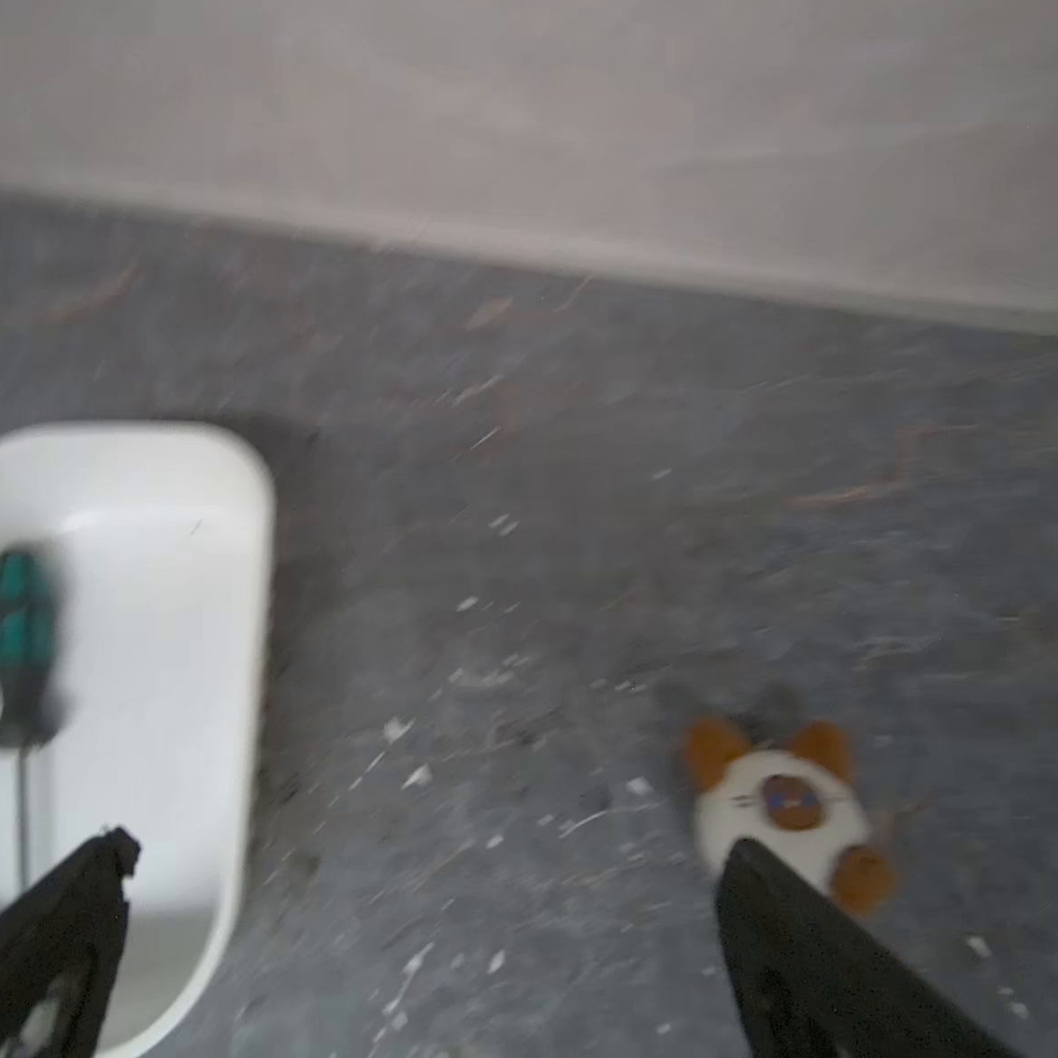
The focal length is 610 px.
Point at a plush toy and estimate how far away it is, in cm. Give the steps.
Location: (778, 797)
Edges: (696, 815), (867, 819)
Size in the image = √((867 - 696)² + (819 - 815)²) = 171 px
Real size ≈ 7.4 cm
Depth = focal length × real size / size in the image = 610 × 7.4 / 171 = 26.4 cm
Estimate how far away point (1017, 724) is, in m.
0.330
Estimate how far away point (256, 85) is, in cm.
41.8
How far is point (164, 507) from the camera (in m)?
0.354
